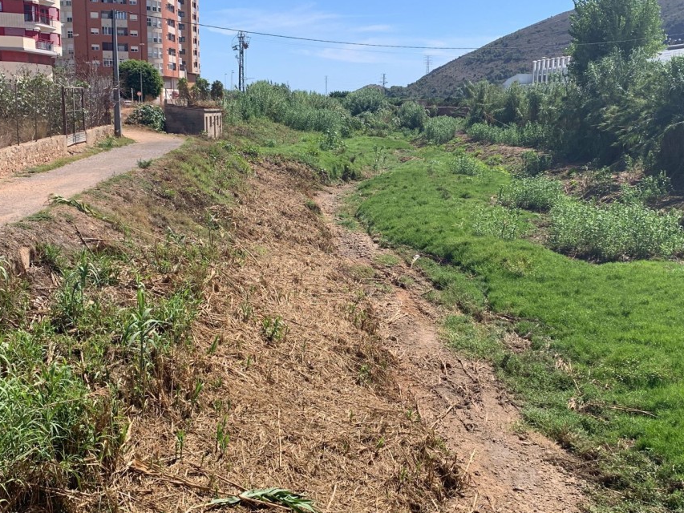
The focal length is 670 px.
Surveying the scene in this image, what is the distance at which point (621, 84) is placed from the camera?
30475mm

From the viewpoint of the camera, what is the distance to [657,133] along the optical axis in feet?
81.0

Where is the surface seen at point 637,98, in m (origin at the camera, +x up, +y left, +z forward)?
(6.34, -11.86, 26.72)

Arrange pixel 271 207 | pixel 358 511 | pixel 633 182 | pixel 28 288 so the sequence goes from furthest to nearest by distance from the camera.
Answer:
pixel 633 182, pixel 271 207, pixel 28 288, pixel 358 511

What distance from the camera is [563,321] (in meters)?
10.8

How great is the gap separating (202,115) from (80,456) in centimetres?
2612

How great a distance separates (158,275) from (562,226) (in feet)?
34.7

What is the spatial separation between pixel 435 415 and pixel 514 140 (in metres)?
32.8

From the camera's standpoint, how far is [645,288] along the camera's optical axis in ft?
38.0

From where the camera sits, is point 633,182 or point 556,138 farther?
point 556,138

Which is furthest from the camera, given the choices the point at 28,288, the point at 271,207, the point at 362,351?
the point at 271,207

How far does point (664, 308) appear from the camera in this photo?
417 inches

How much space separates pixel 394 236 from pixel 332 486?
11.7m

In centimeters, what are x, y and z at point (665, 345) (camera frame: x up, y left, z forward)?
(-124, -452, 930)

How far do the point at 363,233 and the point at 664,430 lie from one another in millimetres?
11686

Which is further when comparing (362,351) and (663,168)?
(663,168)

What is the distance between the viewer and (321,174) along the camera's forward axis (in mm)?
26307

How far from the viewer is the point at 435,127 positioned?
47.3 m

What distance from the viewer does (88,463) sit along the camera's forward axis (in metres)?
4.90

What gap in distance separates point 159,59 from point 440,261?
66226 mm

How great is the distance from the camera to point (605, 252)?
14.8 meters

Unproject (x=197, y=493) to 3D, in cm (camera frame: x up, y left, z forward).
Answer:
(-182, 111, 522)

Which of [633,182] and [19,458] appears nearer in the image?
[19,458]
